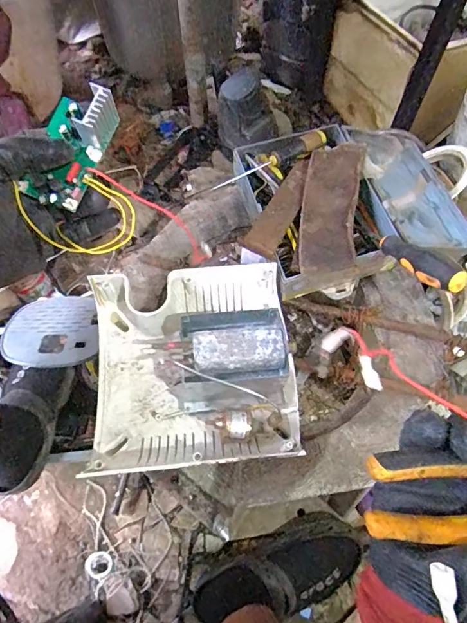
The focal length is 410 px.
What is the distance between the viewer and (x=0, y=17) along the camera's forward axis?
0.73 m

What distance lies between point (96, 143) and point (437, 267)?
1.078 ft

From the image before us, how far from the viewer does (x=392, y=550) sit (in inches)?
8.73

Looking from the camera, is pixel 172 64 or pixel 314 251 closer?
pixel 314 251

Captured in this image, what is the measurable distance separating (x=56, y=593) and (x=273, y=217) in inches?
27.93

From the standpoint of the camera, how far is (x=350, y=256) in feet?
1.50

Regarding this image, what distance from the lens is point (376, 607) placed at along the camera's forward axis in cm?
22.3

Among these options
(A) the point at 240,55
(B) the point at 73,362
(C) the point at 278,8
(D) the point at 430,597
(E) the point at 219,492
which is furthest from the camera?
(A) the point at 240,55

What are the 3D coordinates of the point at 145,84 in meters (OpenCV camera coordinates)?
(-0.254, -0.655, 1.198)

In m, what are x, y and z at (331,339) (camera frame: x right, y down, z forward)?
(0.082, 0.023, 0.345)

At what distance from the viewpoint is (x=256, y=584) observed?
63.2 cm

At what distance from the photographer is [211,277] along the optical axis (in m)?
0.47

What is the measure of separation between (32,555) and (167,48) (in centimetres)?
122.2

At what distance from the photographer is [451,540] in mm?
213

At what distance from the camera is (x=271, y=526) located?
2.344 ft

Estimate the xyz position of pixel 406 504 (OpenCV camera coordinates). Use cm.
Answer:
(10.0, 11.1, 23.8)

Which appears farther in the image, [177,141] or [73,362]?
[177,141]

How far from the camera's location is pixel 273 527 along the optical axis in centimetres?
71.4

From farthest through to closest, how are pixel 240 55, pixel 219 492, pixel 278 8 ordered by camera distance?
pixel 240 55 > pixel 278 8 > pixel 219 492

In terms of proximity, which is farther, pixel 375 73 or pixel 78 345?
pixel 375 73

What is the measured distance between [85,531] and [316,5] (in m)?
1.23

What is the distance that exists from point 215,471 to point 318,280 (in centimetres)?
24.3

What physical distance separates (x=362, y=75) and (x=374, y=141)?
0.48m
